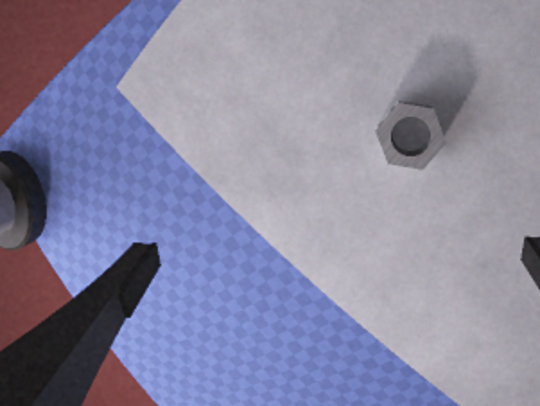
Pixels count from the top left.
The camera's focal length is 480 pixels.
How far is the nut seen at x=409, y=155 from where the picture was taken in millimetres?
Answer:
285 millimetres
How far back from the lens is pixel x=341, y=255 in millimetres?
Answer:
333 millimetres
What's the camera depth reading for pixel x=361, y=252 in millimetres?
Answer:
329 millimetres
